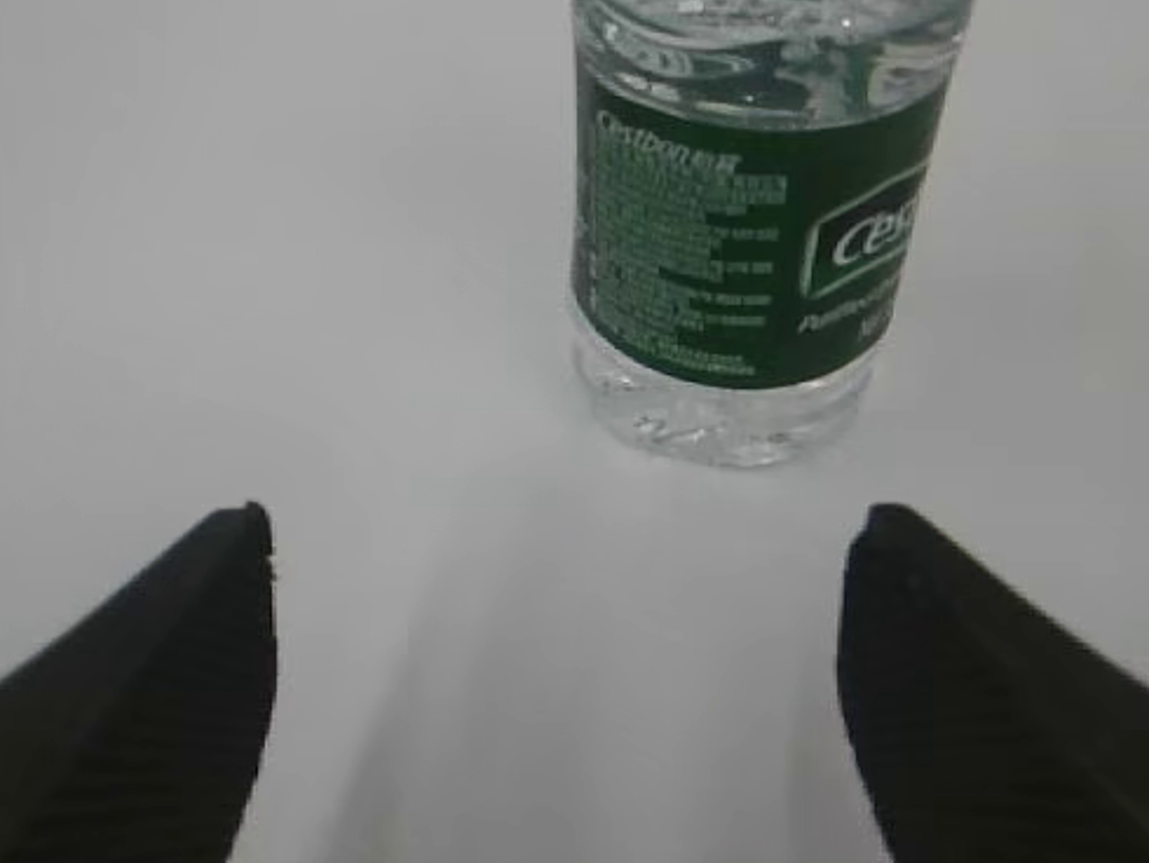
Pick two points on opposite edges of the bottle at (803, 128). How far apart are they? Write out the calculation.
Actual span: about 5.4 cm
Edge pixels: (580, 128), (936, 128)
Apparent span = 936 - 580 = 356 px
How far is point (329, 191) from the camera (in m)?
0.281
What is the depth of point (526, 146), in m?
0.293
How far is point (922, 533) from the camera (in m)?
0.109
